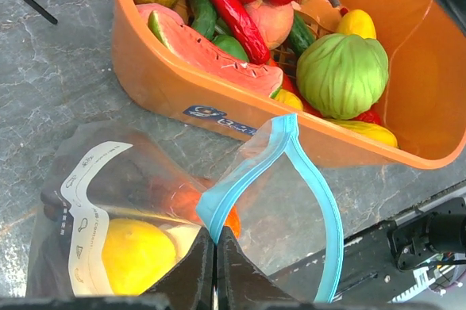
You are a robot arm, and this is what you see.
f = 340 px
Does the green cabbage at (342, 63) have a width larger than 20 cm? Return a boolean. False
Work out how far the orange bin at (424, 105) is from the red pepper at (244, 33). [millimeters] 241 mm
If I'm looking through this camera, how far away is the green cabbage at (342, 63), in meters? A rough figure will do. 0.34 m
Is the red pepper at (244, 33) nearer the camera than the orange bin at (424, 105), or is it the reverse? The red pepper
